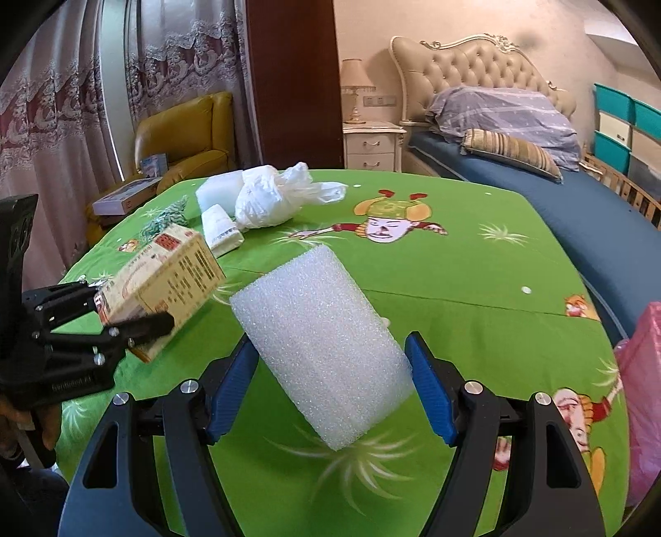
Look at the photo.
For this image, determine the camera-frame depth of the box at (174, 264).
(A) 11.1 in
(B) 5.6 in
(B) 5.6 in
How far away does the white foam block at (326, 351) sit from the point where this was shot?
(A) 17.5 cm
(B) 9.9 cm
(B) 9.9 cm
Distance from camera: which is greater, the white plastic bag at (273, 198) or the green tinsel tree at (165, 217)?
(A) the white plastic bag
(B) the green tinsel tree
(B) the green tinsel tree
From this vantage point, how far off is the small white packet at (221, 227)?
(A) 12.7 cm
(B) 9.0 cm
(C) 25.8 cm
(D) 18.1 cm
(C) 25.8 cm
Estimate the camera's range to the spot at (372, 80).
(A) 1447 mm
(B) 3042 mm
(A) 1447 mm
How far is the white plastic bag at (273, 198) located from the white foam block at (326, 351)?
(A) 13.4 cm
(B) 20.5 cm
(B) 20.5 cm
